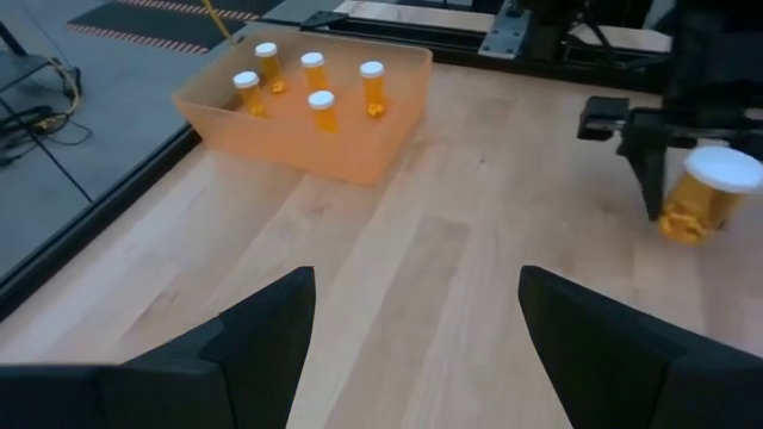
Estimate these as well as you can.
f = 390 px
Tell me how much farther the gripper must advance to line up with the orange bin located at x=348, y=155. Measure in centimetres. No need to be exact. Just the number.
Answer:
28
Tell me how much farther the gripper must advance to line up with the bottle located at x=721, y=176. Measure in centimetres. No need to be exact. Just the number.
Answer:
17
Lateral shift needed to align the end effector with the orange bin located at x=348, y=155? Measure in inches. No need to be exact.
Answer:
2 to the left
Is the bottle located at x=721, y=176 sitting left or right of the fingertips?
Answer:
right
